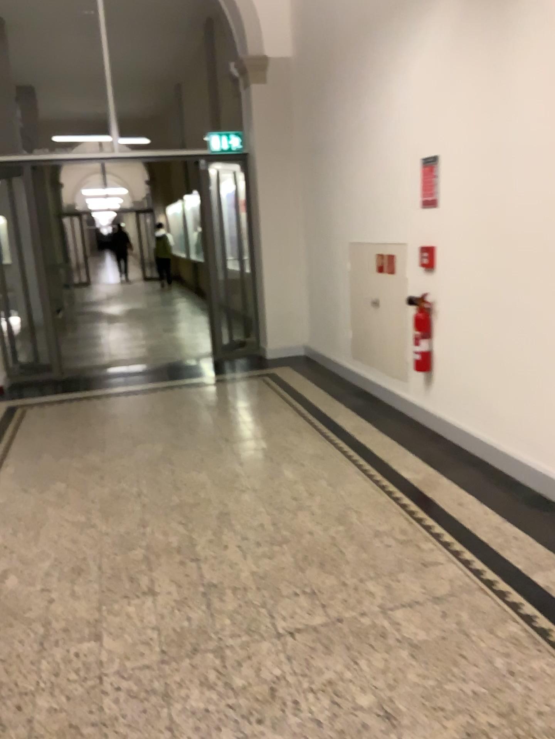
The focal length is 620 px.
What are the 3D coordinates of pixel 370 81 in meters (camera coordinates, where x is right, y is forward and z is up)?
(0.67, 4.43, 2.00)

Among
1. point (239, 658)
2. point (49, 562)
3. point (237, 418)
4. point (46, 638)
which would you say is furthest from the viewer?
point (237, 418)

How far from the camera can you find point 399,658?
201cm

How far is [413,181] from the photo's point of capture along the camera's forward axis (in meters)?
4.07

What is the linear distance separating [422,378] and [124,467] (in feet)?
6.61

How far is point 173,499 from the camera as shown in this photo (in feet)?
10.9

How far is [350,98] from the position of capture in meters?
4.80

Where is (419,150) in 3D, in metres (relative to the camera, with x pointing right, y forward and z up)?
(0.90, 3.92, 1.34)

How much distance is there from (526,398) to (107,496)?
228 cm

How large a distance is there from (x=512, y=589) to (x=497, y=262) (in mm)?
1679

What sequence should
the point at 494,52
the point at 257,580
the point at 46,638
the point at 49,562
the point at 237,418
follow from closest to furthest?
the point at 46,638, the point at 257,580, the point at 49,562, the point at 494,52, the point at 237,418

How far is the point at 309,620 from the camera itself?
2230mm

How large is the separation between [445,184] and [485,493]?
1812 mm

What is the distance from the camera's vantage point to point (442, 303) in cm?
386

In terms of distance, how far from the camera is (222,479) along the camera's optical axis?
11.7ft

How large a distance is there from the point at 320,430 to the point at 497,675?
250 centimetres

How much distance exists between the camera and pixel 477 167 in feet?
11.1

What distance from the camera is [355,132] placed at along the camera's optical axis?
4.77m

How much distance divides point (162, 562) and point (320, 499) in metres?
0.91

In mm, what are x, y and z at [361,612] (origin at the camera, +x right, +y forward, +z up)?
(310, 2260, -914)

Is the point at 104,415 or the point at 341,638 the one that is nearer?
the point at 341,638

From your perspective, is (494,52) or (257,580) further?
(494,52)

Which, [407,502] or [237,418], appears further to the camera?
[237,418]
